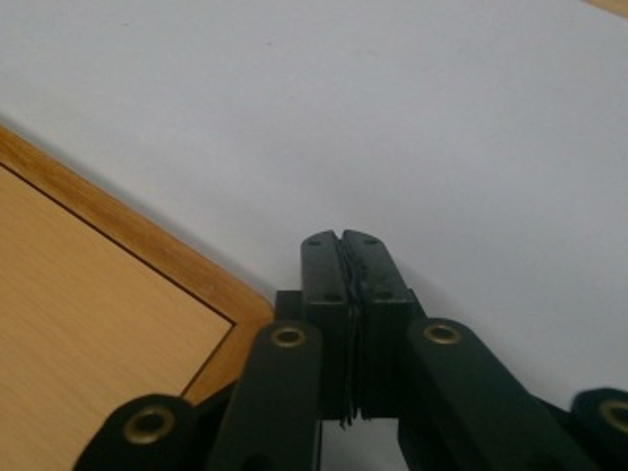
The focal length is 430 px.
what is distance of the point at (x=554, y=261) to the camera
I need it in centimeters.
That's 12.3 centimeters.
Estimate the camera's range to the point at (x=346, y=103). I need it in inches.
Close to 6.0 inches.
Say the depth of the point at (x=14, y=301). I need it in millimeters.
About 96 millimeters.
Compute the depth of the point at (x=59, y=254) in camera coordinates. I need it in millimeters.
That's 102 millimeters.
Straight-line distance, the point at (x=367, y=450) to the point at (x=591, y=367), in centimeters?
Around 6.2 centimeters, point to point.
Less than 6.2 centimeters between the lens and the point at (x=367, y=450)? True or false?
False.
